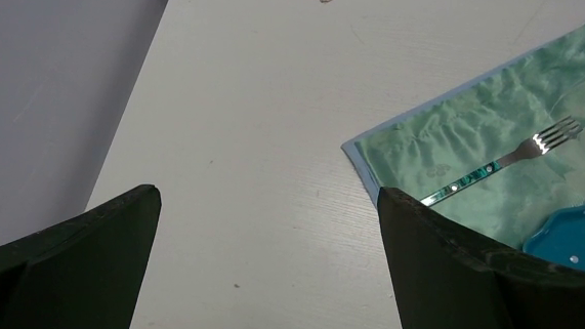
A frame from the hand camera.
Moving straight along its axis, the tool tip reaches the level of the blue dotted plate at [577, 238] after 4.8 in.
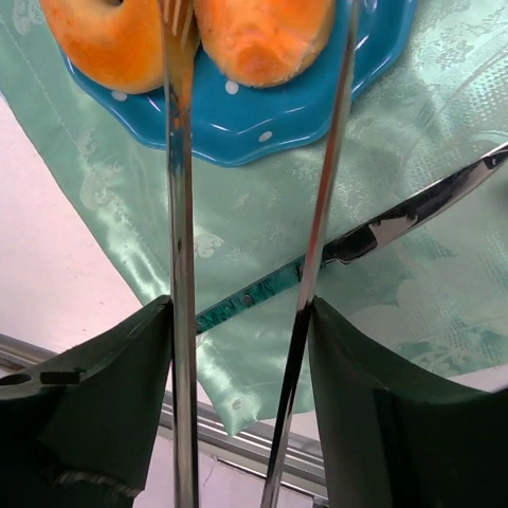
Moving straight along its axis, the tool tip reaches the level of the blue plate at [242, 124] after 4.5 in.
